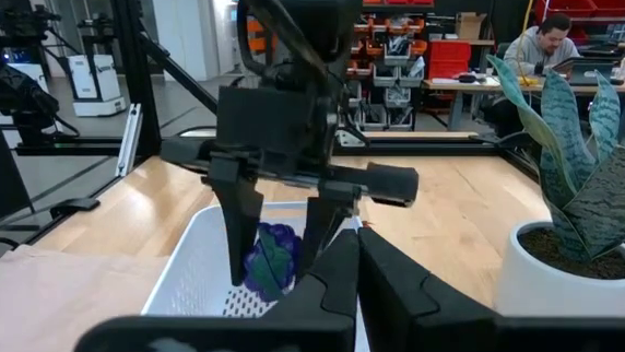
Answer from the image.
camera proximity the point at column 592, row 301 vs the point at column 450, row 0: The point at column 592, row 301
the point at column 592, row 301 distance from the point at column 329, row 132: 23.1 centimetres
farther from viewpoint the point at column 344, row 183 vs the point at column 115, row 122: The point at column 115, row 122
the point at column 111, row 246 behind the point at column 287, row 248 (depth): 17.6 centimetres
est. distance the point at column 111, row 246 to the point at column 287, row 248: 28.4 centimetres
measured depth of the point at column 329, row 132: 23.2 centimetres
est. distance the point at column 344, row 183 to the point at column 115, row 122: 383.6 centimetres
